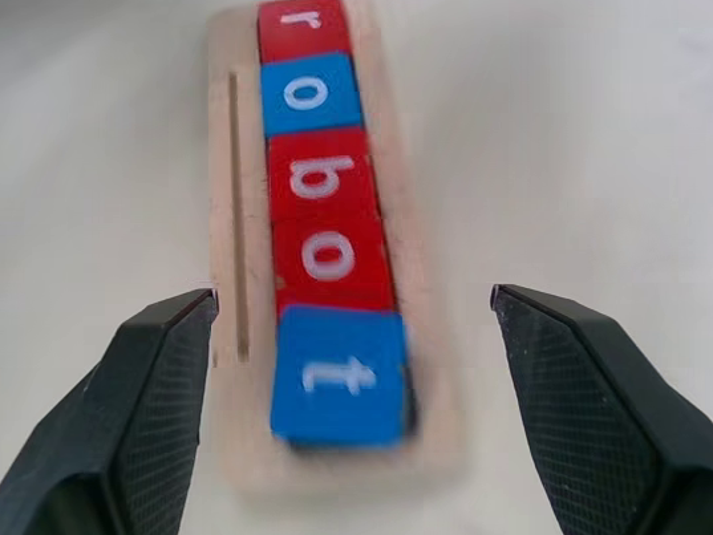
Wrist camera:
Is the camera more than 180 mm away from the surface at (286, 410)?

Nope

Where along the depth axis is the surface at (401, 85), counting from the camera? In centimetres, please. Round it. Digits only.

20

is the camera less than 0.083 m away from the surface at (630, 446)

Yep

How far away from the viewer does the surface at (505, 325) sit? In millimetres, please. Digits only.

102

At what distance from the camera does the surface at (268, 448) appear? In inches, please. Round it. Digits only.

6

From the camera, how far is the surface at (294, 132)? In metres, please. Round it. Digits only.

0.17

